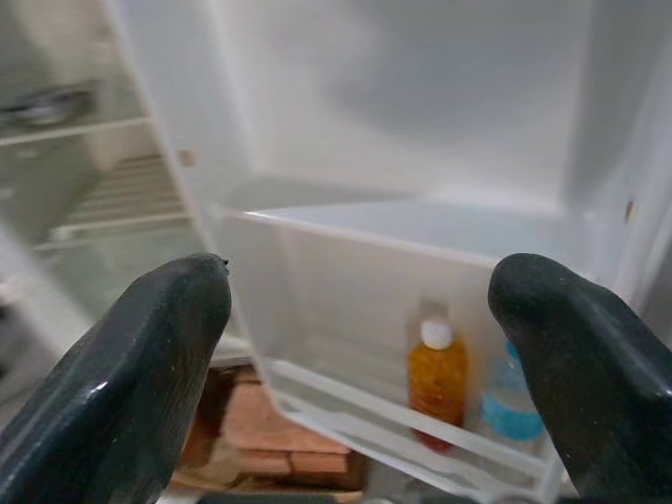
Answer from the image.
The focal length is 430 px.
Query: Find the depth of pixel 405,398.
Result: Approximately 50.2 cm
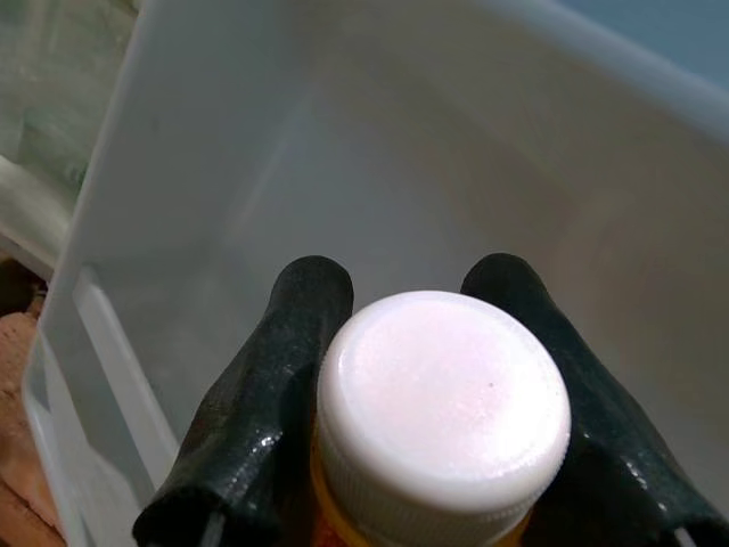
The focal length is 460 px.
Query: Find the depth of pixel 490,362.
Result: Approximately 5.8 cm
